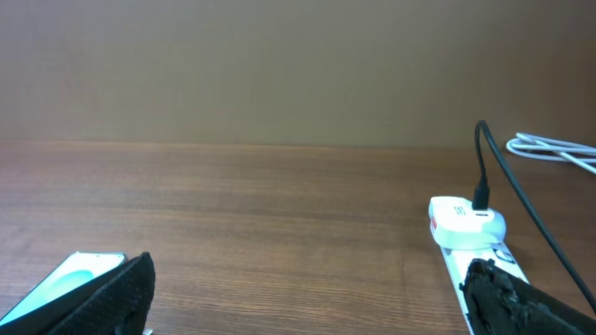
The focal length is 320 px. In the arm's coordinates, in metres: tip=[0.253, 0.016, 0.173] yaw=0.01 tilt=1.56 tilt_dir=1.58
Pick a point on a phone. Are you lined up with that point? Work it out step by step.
Phone: at (85, 265)
Where the gripper would land if lowered straight down: below the image
Gap right in the image ≈ -0.246 m
Gap up in the image ≈ 0.187 m
Image right, in the arm's axes = (cos(yaw), sin(yaw)) = (cos(0.01), sin(0.01)) = (1.000, 0.010)
Image up, in the arm's axes = (-sin(yaw), cos(yaw)) = (-0.010, 1.000)
Move = gap right × image right + gap up × image up = -0.246 × (1.000, 0.010) + 0.187 × (-0.010, 1.000) = (-0.248, 0.185) m
Goal = tip + move = (0.253, 0.016) + (-0.248, 0.185) = (0.005, 0.201) m
Distance to move = √((-0.248)² + 0.185²) = 0.309 m
Lined up (within 0.02 m)? 0.309 ≥ 0.02, so no
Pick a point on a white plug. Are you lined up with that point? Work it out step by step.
White plug: at (467, 229)
Where the gripper would land if lowered straight down: below the image
Gap right in the image ≈ 0.157 m
Gap up in the image ≈ 0.193 m
Image right, in the arm's axes = (cos(yaw), sin(yaw)) = (cos(0.01), sin(0.01)) = (1.000, 0.010)
Image up, in the arm's axes = (-sin(yaw), cos(yaw)) = (-0.010, 1.000)
Move = gap right × image right + gap up × image up = 0.157 × (1.000, 0.010) + 0.193 × (-0.010, 1.000) = (0.155, 0.195) m
Goal = tip + move = (0.253, 0.016) + (0.155, 0.195) = (0.408, 0.211) m
Distance to move = √(0.155² + 0.195²) = 0.249 m
Lined up (within 0.02 m)? 0.249 ≥ 0.02, so no
